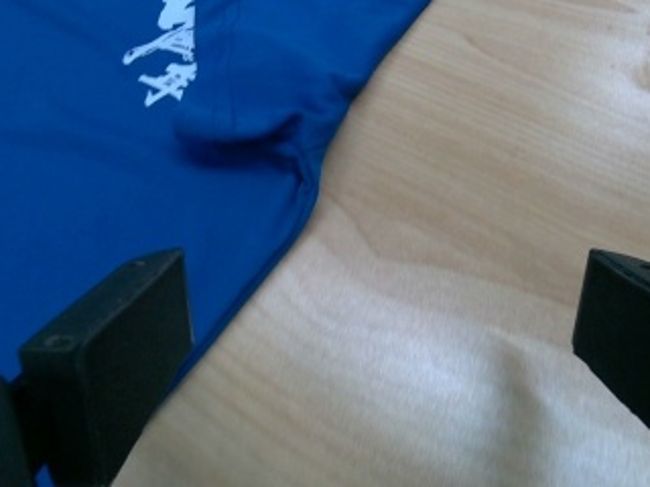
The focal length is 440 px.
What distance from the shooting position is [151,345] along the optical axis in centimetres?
7.6

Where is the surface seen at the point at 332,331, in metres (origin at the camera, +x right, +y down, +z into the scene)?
(0.002, 0.025, 0.128)

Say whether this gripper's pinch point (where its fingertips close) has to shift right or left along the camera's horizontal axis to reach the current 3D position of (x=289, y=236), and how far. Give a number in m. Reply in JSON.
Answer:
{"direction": "left", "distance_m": 0.024}

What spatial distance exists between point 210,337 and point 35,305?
0.193 feet

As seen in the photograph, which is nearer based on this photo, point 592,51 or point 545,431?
point 545,431

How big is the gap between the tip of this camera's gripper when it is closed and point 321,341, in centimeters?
3.0

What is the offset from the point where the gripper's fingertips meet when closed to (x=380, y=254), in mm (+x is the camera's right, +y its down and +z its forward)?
(4, -3, 27)

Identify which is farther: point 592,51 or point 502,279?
point 592,51

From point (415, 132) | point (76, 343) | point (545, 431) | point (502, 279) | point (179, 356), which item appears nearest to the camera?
point (76, 343)

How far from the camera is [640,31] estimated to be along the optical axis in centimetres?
17.9

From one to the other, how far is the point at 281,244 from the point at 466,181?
0.066 m

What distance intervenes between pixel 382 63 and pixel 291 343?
0.397 ft

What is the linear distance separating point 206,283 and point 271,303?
0.021m

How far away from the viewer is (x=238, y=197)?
150 mm

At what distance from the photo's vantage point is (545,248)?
134 millimetres

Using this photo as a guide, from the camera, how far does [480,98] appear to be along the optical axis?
16.7cm

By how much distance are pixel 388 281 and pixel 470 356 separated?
3.2 centimetres

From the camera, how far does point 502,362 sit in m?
0.119

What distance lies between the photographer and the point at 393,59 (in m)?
0.182

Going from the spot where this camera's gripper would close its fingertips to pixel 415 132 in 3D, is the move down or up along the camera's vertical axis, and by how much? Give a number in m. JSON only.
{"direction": "up", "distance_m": 0.047}

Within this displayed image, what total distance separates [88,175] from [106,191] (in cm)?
1.2

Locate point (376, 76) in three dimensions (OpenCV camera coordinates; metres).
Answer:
(0.021, -0.068, 0.178)

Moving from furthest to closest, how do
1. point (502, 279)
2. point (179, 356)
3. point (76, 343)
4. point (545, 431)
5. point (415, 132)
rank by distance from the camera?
point (415, 132) → point (502, 279) → point (545, 431) → point (179, 356) → point (76, 343)

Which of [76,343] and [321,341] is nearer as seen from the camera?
[76,343]

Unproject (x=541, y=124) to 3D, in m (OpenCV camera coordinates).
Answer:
(0.079, -0.044, 0.158)

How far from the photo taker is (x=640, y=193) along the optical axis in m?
0.141

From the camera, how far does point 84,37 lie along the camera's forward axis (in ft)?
0.669
